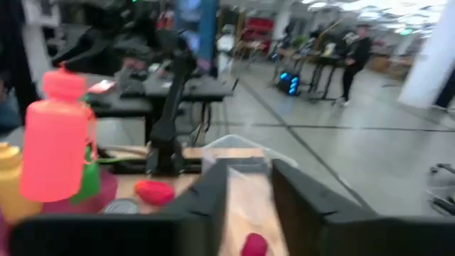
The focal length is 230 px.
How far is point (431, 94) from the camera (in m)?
4.873
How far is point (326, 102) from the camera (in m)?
5.134
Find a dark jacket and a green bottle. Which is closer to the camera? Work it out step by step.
Dark jacket: at (360, 46), depth: about 427.5 cm
Green bottle: at (90, 184), depth: about 56.4 cm
Comparison: 56.4 < 427.5
Closer: green bottle
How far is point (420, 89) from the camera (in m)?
4.961
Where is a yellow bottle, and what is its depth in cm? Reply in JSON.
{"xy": [18, 208], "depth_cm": 51.5}
